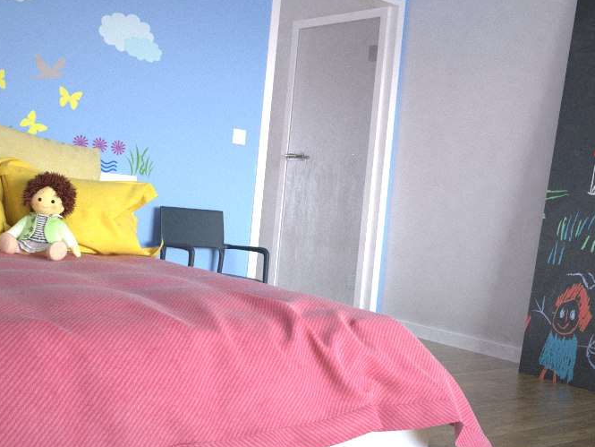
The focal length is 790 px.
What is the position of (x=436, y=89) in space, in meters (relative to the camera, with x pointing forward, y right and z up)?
(4.88, 0.86, 0.83)

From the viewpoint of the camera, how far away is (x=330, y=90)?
547 centimetres

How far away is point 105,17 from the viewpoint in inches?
153

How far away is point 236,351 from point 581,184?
8.41 ft

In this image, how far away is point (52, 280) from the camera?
220 centimetres

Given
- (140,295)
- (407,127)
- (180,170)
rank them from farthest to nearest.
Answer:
(407,127) → (180,170) → (140,295)

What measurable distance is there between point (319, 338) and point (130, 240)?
139 cm

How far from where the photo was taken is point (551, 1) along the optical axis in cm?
425

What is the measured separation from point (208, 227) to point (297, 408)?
2.39m

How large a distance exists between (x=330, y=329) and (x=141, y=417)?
61cm

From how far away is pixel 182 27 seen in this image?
4137 millimetres

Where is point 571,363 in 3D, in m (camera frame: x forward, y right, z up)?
(3.78, 1.32, -0.68)

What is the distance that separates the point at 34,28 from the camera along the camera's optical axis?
3679 millimetres

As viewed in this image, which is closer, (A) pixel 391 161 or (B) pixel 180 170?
(B) pixel 180 170

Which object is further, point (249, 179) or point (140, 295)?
point (249, 179)

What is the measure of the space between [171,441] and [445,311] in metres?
3.19

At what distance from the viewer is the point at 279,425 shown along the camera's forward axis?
1903mm

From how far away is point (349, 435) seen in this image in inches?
78.0

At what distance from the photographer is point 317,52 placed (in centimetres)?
559

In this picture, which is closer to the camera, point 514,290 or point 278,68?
point 514,290

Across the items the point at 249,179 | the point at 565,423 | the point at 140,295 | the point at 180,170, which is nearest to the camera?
the point at 140,295

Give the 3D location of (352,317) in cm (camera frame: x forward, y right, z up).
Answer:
(226, 16, -27)

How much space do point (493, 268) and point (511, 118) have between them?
849 millimetres
